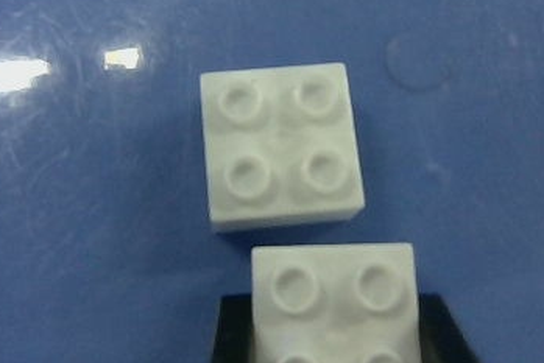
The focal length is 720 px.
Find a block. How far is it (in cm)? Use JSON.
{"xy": [332, 306], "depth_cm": 14.2}
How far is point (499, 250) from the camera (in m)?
0.169
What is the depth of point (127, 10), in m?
0.183
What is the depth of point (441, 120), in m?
0.179
